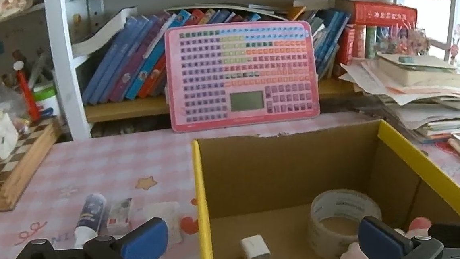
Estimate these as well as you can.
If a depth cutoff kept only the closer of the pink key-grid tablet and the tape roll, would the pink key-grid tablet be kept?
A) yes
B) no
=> B
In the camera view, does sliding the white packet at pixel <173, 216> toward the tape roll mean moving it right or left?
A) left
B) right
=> B
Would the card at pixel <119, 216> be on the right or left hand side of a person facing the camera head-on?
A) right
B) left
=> A
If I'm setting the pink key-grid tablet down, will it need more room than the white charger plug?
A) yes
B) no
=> A
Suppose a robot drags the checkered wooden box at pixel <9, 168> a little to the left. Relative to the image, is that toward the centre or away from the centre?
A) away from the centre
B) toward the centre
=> A
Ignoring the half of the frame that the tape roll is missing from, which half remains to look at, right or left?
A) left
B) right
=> B
